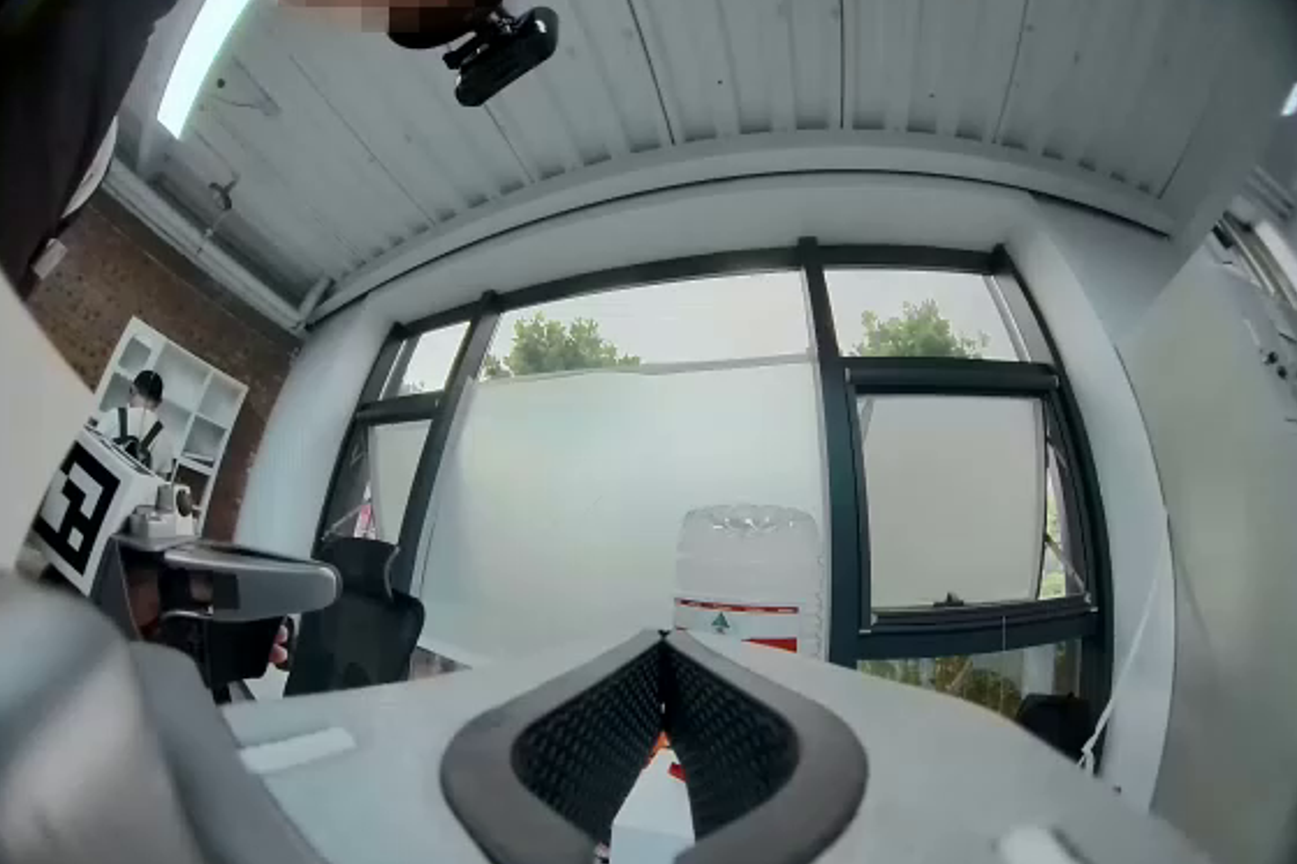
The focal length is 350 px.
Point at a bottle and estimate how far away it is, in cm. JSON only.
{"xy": [749, 582], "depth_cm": 47.3}
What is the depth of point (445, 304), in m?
1.79
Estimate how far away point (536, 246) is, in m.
1.44
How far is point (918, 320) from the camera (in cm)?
116.5
